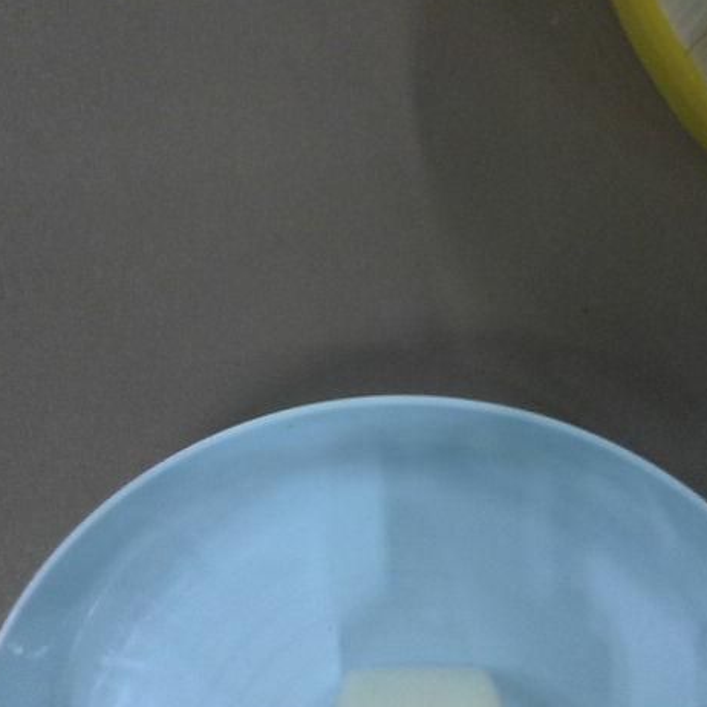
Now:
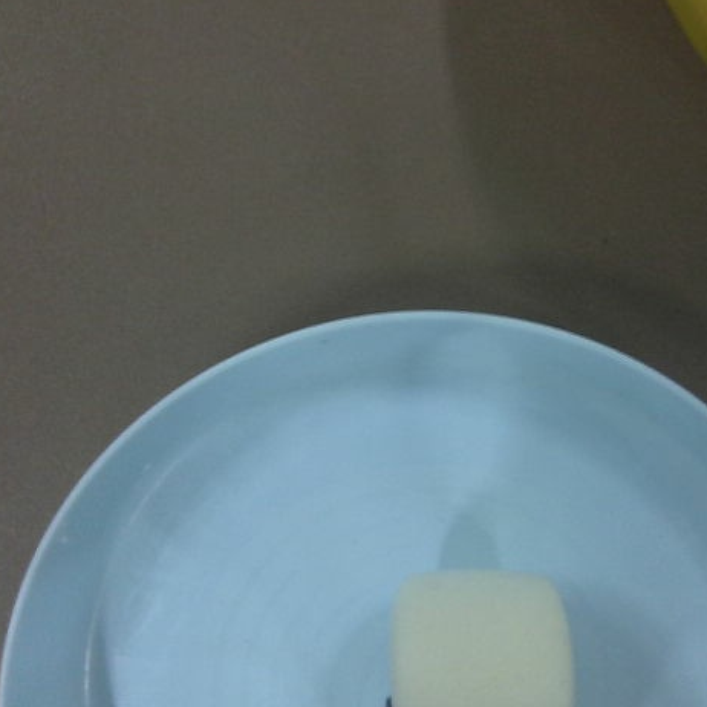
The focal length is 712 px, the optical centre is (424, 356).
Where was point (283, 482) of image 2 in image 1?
[253, 567]
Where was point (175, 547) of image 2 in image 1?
[141, 635]
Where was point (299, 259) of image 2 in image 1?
[268, 334]
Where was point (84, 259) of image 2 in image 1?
[48, 336]
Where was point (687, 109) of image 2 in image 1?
[670, 175]
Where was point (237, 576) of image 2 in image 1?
[207, 665]
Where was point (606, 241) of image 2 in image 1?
[588, 312]
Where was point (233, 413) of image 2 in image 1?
[198, 498]
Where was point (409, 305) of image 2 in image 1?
[383, 380]
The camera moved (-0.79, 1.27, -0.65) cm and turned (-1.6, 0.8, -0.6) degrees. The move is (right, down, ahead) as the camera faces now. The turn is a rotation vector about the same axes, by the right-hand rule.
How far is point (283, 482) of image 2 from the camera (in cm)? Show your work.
In image 1: (253, 567)
Lens distortion: small
Without the rotation = (253, 567) rotated by (1.6, -0.8, 0.6) degrees = (242, 544)
Shift in y = 544 - 482 = 62 px
Pixels from centre = 544 - 356 = 188 px
Depth = (focal length * move down - pixels from centre * move ahead) / shift = (712 * 1.27 - 188 * (-0.65)) / 62 = (904.24 - (-122.2)) / 62 = 1026.44 / 62 = 16.6 cm
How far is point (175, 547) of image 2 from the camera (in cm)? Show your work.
In image 1: (141, 635)
Lens distortion: small
Without the rotation = (141, 635) rotated by (1.6, -0.8, 0.6) degrees = (130, 611)
Shift in y = 611 - 547 = 64 px
Pixels from centre = 611 - 356 = 255 px
Depth = (focal length * move down - pixels from centre * move ahead) / shift = (712 * 1.27 - 255 * (-0.65)) / 64 = (904.24 - (-165.75)) / 64 = 1069.99 / 64 = 16.7 cm
